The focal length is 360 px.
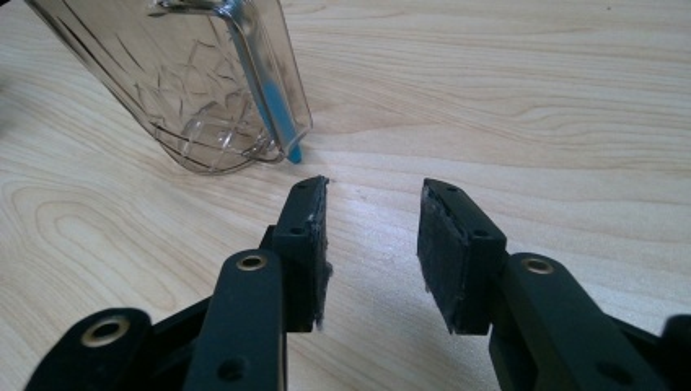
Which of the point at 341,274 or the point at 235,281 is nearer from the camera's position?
the point at 235,281

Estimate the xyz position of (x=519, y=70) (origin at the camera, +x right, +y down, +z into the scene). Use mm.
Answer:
(93, -67, 188)

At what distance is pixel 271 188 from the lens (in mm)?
174

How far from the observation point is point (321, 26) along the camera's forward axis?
0.840ft

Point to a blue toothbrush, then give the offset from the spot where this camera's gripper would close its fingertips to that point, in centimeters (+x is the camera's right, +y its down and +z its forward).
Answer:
[266,98], offset (-3.9, -4.3, 2.2)

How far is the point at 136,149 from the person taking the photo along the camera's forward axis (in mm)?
215

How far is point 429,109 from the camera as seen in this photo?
0.604 feet

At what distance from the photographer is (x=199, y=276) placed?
0.153 m

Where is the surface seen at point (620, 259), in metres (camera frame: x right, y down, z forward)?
(0.096, 0.023, 0.123)

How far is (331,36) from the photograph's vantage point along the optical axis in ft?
0.806

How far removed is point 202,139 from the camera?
0.168m

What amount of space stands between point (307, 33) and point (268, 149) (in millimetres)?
120

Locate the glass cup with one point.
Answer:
[196,90]

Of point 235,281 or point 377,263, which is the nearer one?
point 235,281

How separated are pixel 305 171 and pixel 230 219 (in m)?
0.042

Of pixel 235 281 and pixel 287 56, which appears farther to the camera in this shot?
pixel 287 56

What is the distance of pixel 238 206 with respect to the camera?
6.77 inches

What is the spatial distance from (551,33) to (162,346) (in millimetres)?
238

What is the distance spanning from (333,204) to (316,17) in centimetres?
17.4
